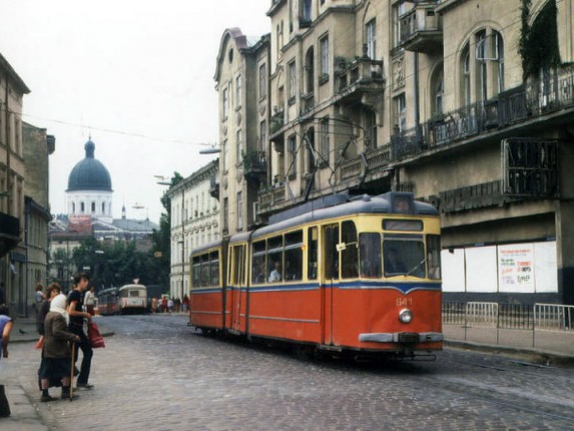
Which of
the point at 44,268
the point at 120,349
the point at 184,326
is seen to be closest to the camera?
the point at 120,349

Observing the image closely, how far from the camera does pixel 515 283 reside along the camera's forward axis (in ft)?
94.5

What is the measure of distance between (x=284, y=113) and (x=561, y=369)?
1293 inches

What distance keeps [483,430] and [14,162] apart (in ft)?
150

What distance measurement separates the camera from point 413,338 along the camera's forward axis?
54.7 feet

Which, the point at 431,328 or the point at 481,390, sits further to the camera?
the point at 431,328

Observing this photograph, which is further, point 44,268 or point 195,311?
point 44,268

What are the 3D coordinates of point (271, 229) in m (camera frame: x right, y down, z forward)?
(-0.33, 0.29, 21.54)

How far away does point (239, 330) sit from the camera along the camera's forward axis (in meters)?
24.6

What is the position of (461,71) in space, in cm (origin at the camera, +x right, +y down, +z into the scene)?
(554, -457, 3135)

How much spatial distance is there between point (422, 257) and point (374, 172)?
19.9 metres

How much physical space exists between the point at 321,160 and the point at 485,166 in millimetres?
14272

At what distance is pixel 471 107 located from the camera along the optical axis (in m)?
29.3

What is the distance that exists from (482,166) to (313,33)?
16687mm

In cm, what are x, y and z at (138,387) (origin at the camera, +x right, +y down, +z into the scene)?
(-229, 266, 1534)

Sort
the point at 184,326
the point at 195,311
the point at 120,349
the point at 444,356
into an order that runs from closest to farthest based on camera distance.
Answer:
the point at 444,356 → the point at 120,349 → the point at 195,311 → the point at 184,326

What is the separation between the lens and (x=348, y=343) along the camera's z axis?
56.6 ft

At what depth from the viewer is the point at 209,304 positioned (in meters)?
28.7

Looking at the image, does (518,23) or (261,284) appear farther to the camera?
(518,23)

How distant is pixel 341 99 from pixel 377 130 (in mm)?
2304

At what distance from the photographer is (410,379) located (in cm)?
1566

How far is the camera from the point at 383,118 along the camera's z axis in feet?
125

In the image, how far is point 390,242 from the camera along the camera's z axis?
1706cm
